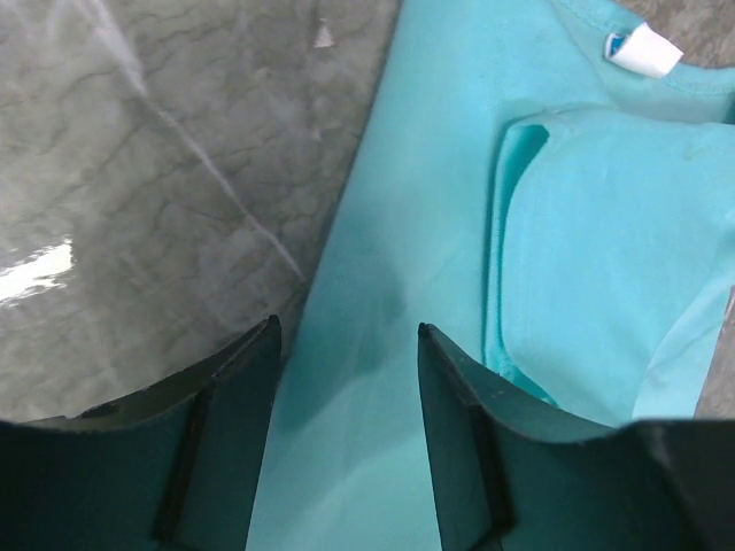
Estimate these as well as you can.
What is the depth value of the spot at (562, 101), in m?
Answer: About 0.176 m
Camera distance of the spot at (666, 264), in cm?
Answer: About 20.9 cm
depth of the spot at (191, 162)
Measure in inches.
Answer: About 5.3 in
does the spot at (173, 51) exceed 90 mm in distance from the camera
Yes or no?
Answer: Yes
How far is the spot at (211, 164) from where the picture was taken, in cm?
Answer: About 13.6 cm
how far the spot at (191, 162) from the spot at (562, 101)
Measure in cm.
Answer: About 14.0 cm
